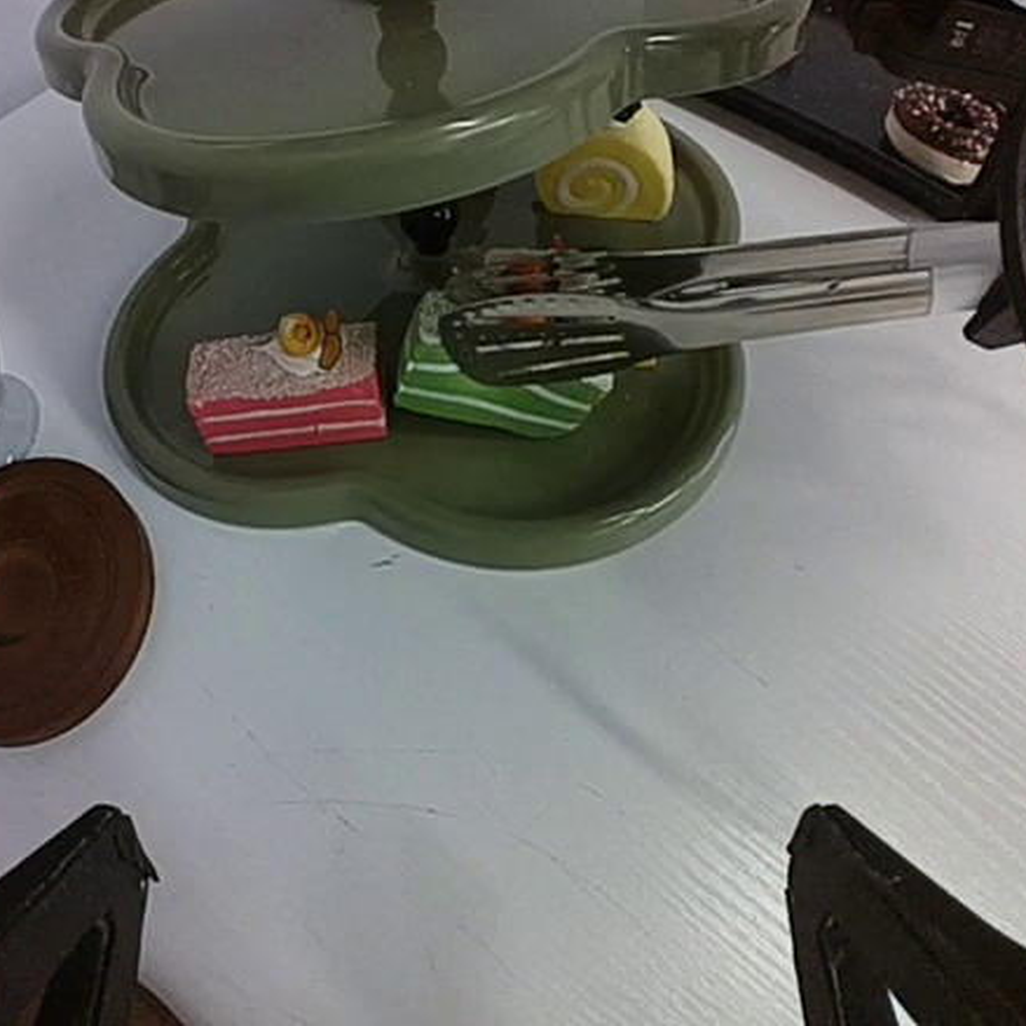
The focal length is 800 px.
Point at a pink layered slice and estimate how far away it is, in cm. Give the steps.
Location: (251, 406)
Endpoints: (188, 402), (379, 380)
Size in pixels = √((379 - 188)² + (402 - 380)²) = 192 px
Real size ≈ 6.4 cm
Depth = focal length × real size / size in pixels = 800 × 6.4 / 192 = 26.7 cm
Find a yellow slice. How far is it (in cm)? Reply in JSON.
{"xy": [621, 172], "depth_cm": 31.5}
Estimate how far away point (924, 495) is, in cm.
26.2
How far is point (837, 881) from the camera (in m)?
0.079
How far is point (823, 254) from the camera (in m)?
0.207
